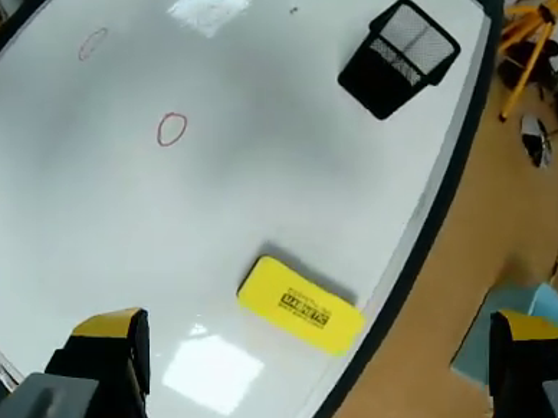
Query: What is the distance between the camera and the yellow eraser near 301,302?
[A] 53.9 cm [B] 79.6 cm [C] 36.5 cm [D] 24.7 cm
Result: D
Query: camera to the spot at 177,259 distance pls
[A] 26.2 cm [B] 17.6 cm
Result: A
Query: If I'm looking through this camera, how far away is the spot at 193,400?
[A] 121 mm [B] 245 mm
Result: B
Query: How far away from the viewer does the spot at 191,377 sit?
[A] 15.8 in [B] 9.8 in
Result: B
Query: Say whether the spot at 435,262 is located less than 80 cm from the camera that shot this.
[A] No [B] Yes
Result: A
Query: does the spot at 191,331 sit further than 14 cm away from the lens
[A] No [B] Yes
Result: B
